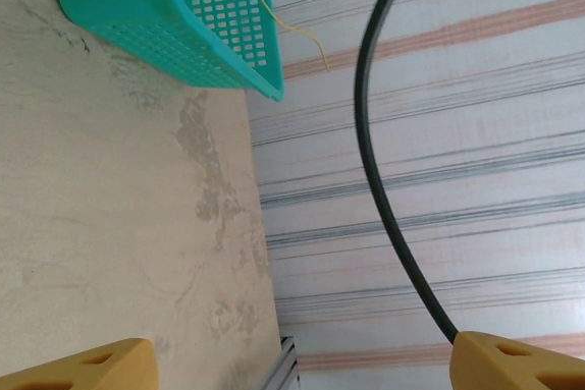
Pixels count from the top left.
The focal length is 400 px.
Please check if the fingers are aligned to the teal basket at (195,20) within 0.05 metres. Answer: no
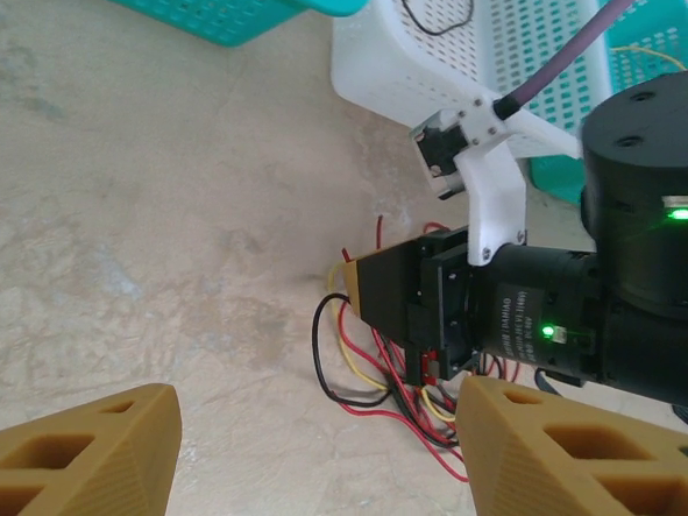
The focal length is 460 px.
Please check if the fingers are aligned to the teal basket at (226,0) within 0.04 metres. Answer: no
